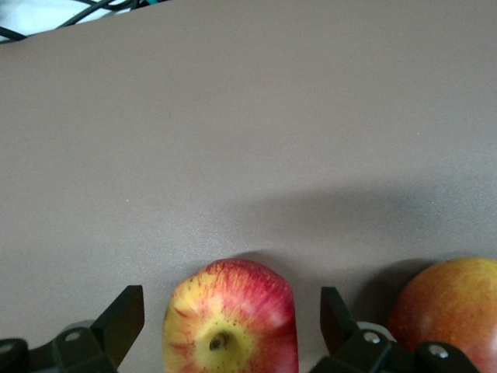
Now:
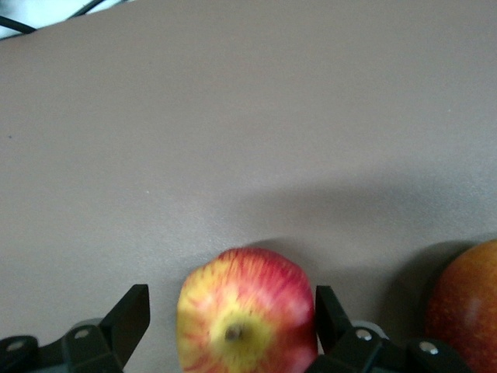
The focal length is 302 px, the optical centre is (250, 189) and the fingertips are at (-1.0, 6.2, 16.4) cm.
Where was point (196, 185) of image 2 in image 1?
[176, 195]
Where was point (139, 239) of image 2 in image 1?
[117, 246]
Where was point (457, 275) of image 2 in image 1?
[413, 293]
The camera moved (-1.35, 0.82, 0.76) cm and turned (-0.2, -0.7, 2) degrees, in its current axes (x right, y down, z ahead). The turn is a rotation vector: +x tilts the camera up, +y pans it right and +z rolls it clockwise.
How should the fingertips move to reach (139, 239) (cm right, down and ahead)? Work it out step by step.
Same point in image 1: (117, 246)
Lens distortion: small
Corrected for the turn = (117, 246) rotated by (0.2, 0.7, -2) degrees = (124, 249)
Parallax in x = 124 - 139 = -15 px
Pixels from centre = 124 - 250 = -126 px
Depth = (focal length * move right - pixels from centre * move ahead) / parallax = (302 * (-1.35) - (-126) * 0.76) / (-15) = (-407.7 - (-95.76)) / (-15) = -311.94 / (-15) = 20.8 cm
Right of the camera = (x - centre x) * depth / focal length = (139 - 250) * 20.8 / 302 = -7.6 cm
Down from the camera = (y - centre y) * depth / focal length = (239 - 189) * 20.8 / 302 = 3.4 cm
From the fingertips = (right, down, depth) - fingertips = (-7.6, 3.4, 20.8) - (-1.0, 6.2, 16.4) = (-6.6, -2.8, 4.4) cm
Between the fingers? no
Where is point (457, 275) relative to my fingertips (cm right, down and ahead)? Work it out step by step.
Same point in image 1: (413, 293)
Lens distortion: small
Corrected for the turn = (413, 293) rotated by (0.2, 0.7, -2) degrees = (421, 287)
Parallax in x = 421 - 457 = -36 px
Pixels from centre = 421 - 250 = 171 px
Depth = (focal length * move right - pixels from centre * move ahead) / parallax = (302 * (-1.35) - 171 * 0.76) / (-36) = (-407.7 - 129.96) / (-36) = -537.66 / (-36) = 14.9 cm
Right of the camera = (x - centre x) * depth / focal length = (457 - 250) * 14.9 / 302 = 10.2 cm
Down from the camera = (y - centre y) * depth / focal length = (275 - 189) * 14.9 / 302 = 4.2 cm
From the fingertips = (right, down, depth) - fingertips = (10.2, 4.2, 14.9) - (-1.0, 6.2, 16.4) = (11.2, -2.0, -1.5) cm
Between the fingers? no
